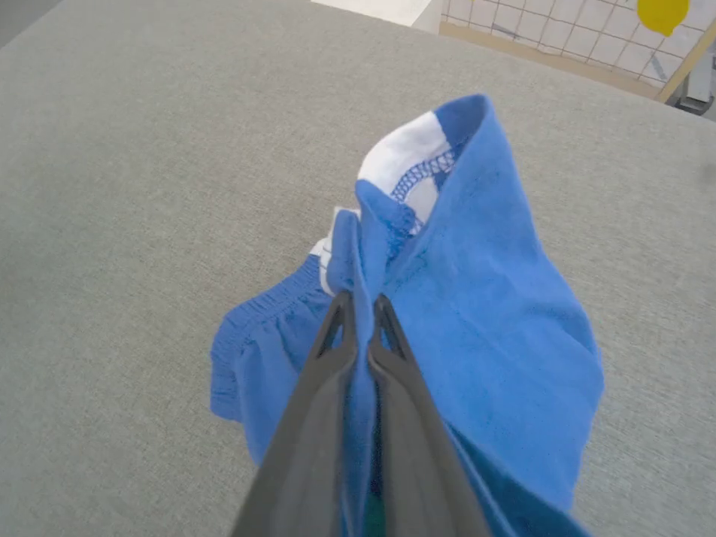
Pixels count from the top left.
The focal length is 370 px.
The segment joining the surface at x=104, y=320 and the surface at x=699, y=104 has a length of 97 cm.
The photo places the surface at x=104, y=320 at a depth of 22 cm.
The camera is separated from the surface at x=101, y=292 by 23 cm.
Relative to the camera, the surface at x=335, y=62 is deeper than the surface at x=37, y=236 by 5 cm.
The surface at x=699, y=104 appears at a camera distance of 68 cm.
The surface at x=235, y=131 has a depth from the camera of 27 cm.
